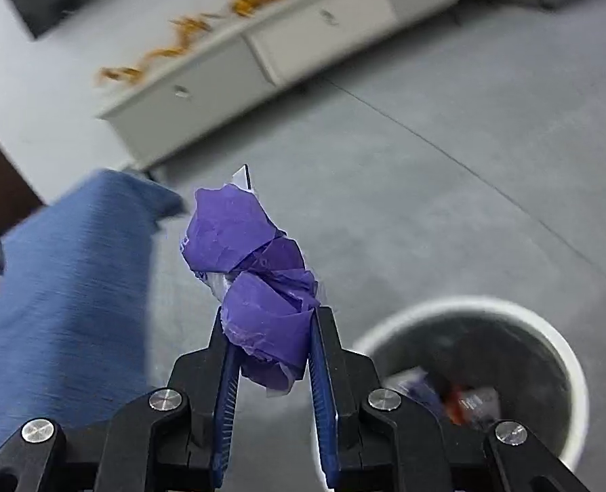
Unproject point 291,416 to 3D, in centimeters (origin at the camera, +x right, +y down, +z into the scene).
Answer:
(-1.7, 29.7, 68.7)

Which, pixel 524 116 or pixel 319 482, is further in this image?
pixel 524 116

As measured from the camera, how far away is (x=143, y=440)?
0.066 meters

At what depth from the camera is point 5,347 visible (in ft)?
1.028

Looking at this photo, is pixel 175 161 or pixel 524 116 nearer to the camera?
pixel 524 116

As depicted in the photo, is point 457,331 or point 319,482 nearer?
point 457,331

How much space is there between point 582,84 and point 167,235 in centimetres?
139.0

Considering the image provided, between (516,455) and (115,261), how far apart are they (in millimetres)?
428

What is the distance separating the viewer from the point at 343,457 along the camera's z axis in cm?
7.2

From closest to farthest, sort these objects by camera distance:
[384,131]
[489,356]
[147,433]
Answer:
[147,433]
[489,356]
[384,131]

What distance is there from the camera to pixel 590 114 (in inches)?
33.93

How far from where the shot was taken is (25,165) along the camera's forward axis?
167.8cm

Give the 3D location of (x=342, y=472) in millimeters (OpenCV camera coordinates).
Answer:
(8, 42, 70)

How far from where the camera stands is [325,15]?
144.0cm

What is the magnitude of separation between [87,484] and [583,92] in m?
1.292

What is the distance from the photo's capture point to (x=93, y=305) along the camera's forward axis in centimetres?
34.4

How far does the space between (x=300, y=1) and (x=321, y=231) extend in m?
0.959

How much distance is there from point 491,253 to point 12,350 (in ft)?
2.507

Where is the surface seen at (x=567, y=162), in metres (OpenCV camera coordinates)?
(0.605, -0.175, 0.800)

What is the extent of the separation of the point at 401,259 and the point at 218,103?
1035 millimetres

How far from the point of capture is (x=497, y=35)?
138.9cm

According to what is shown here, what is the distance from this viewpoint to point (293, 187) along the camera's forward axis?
1.205 metres

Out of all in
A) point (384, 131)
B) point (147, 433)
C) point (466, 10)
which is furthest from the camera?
point (466, 10)
